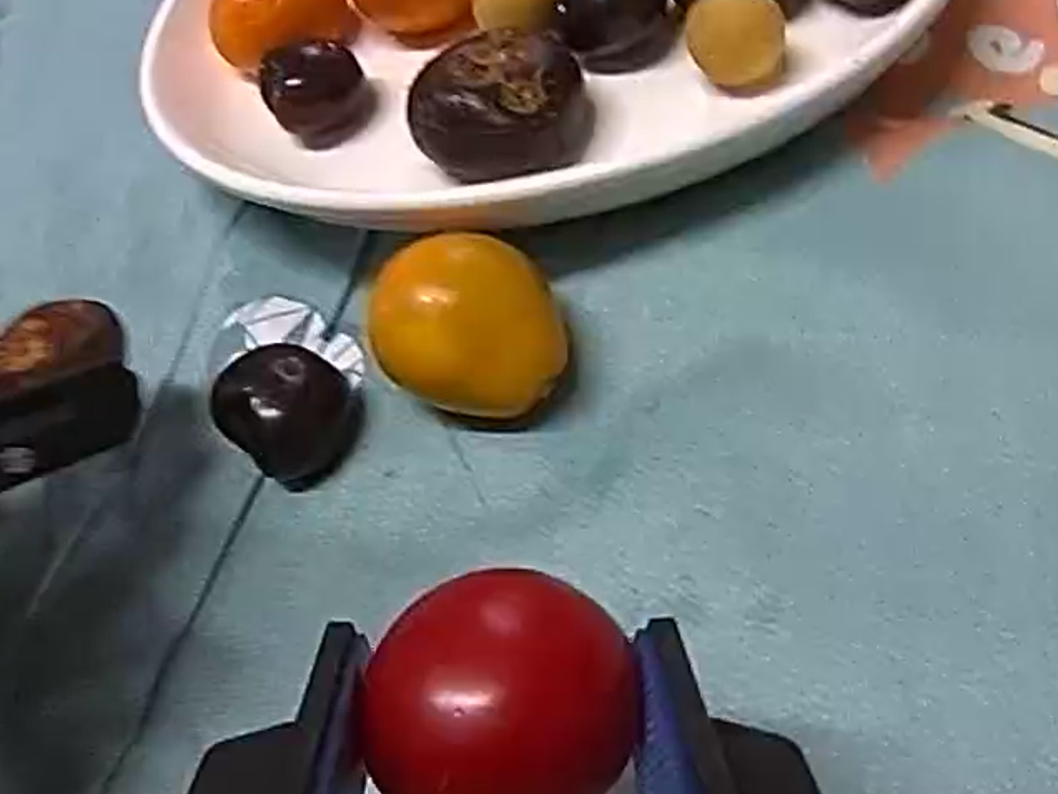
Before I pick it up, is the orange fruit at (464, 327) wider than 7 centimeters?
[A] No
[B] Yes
A
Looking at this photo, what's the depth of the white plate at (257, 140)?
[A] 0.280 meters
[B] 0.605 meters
A
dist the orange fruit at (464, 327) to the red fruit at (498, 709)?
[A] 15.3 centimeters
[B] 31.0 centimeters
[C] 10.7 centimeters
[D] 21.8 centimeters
C
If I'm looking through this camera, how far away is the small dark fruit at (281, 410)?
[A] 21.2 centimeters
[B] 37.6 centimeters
A
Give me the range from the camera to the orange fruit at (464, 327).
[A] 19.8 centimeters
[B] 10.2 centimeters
A
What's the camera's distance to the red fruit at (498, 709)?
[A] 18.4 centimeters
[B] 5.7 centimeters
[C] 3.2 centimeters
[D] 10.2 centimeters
D
